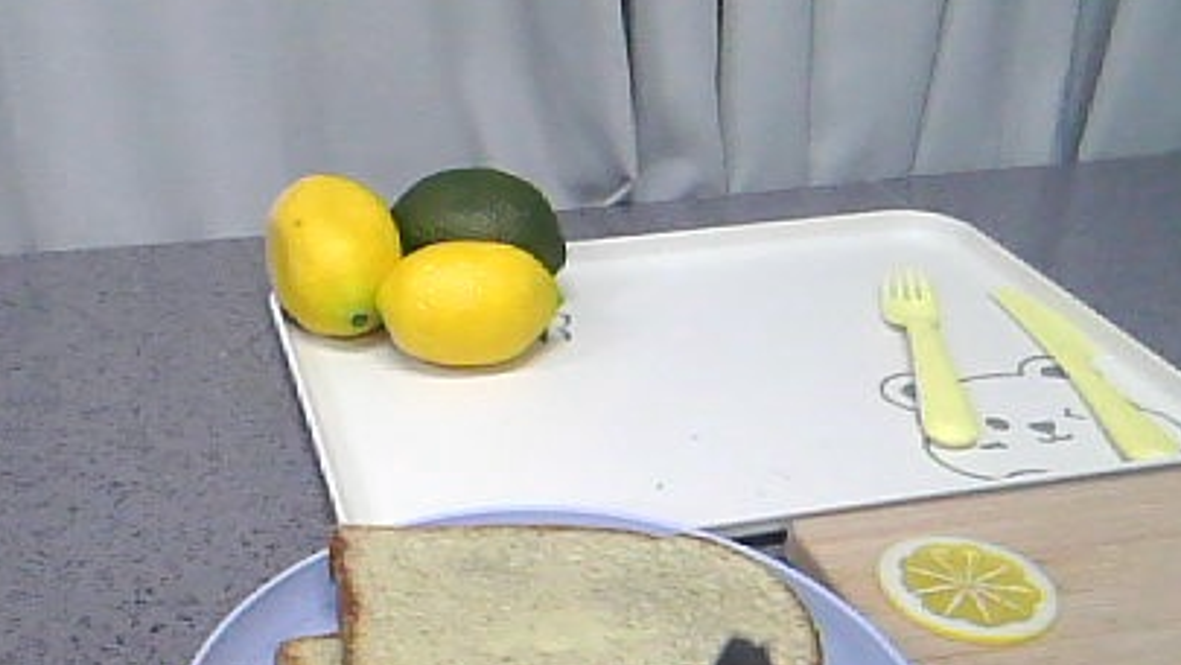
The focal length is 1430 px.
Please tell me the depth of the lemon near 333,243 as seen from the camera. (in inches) about 25.6 in
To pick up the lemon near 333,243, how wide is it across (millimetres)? about 63 mm
